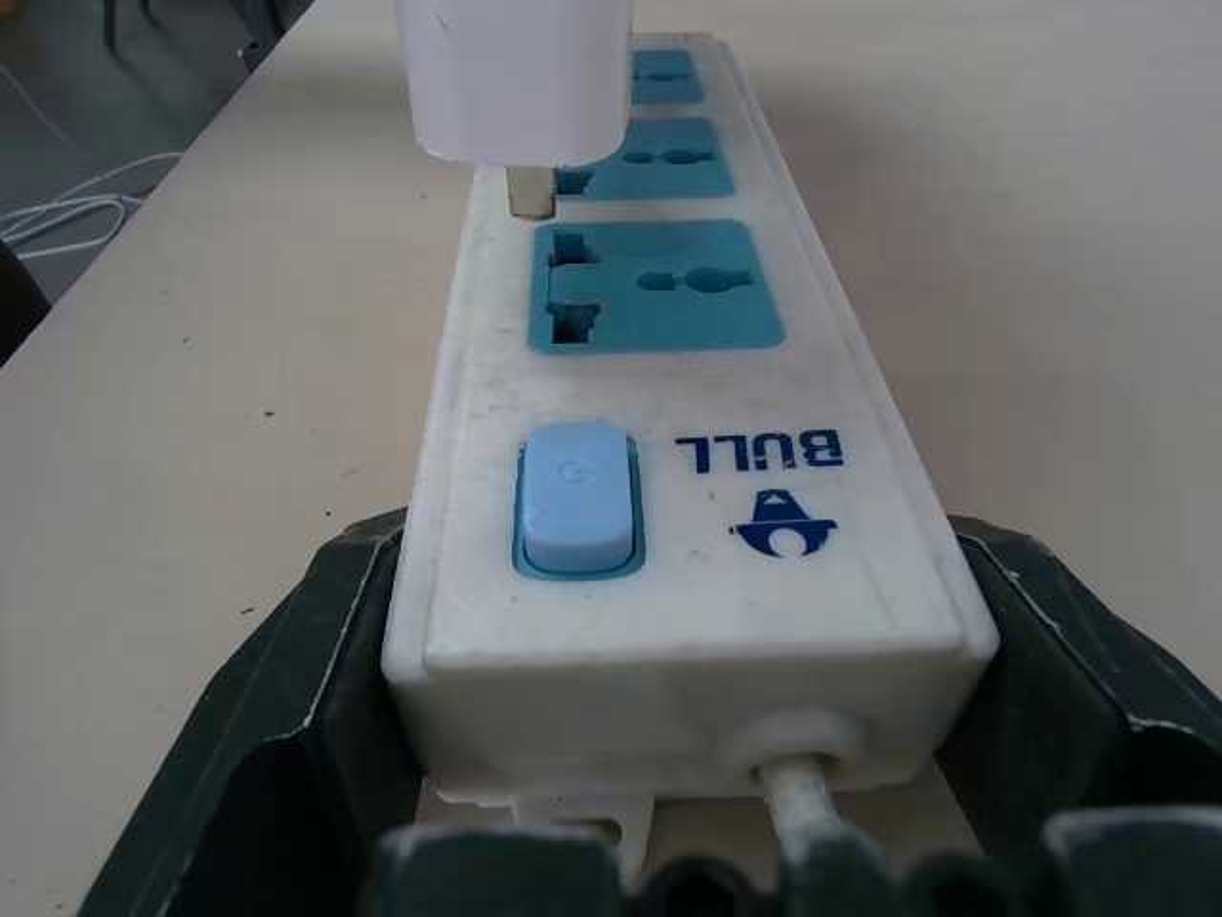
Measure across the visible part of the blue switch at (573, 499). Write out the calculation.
True span ≈ 1.1 cm
Edge pixels: (520, 499), (632, 499)
Span in the image = 632 − 520 = 112 px
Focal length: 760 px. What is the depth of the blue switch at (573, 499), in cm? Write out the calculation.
Distance = focal length × true span ÷ span in the image = 760 × 1.1 ÷ 112 = 7.5 cm
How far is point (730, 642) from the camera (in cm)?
6.4
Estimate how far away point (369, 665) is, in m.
0.06
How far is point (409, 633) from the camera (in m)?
0.07
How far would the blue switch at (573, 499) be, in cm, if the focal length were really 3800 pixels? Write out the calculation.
Distance = focal length × true span ÷ span in the image = 3800 × 1.1 ÷ 112 = 37.3 cm
